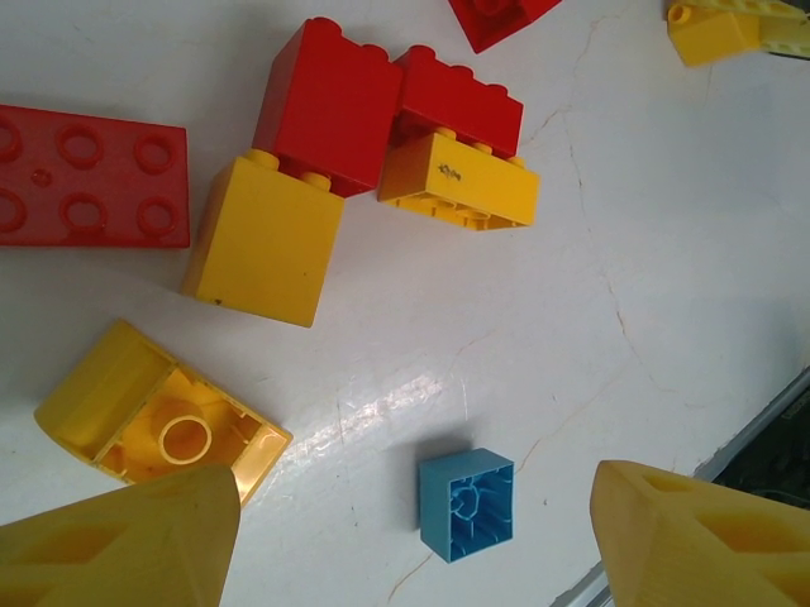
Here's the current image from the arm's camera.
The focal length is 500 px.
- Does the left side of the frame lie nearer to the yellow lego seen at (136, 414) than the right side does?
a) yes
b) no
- a
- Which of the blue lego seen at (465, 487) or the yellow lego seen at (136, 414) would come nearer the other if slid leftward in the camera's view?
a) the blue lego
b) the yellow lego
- a
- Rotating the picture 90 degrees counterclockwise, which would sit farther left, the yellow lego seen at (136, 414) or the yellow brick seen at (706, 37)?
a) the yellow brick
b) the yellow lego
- a
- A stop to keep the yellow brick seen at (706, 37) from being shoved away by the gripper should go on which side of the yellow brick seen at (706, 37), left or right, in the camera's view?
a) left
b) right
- b
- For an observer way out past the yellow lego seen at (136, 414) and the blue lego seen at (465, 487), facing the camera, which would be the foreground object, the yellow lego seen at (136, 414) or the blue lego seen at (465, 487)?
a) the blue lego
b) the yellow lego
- a
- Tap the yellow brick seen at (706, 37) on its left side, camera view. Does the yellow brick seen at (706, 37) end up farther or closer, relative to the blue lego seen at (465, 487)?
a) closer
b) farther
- b
